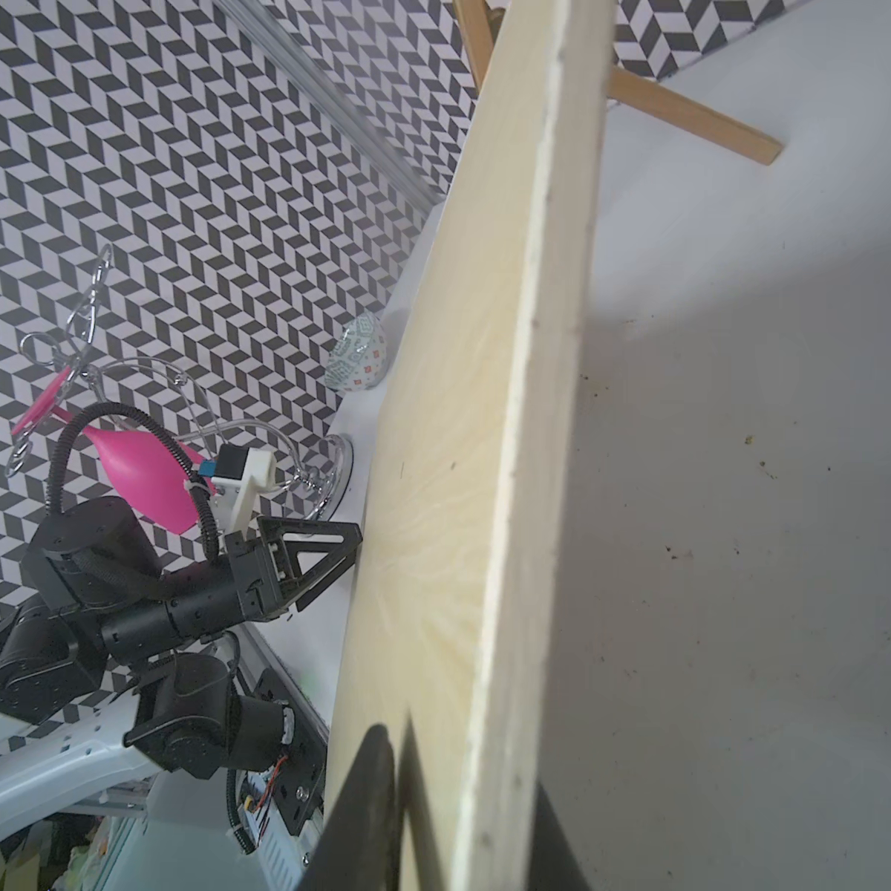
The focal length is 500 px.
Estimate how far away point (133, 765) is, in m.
0.398
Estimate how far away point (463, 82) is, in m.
0.648
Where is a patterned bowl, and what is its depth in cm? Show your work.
Position in the image: (357, 360)
Opposite edges: (340, 391), (380, 324)
Apparent size = sqrt((380 - 340)^2 + (391 - 324)^2) = 78 px
Real size ≈ 10.5 cm
Distance = focal length * real size / apparent size = 500 * 10.5 / 78 = 67.3 cm
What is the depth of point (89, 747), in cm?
39.8
